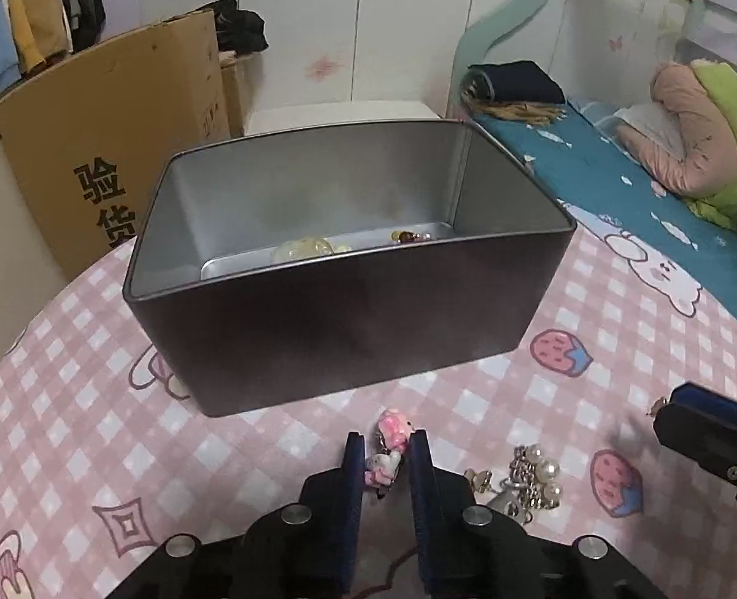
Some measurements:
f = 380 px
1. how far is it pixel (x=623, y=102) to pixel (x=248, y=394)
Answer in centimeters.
202.2
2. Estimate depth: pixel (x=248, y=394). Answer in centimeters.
13.1
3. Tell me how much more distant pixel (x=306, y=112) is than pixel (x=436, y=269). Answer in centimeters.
110.7
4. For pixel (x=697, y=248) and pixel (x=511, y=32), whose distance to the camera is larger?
pixel (x=511, y=32)
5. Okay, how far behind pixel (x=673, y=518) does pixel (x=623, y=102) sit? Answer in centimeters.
124.9
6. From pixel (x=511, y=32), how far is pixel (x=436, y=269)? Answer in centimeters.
154.8
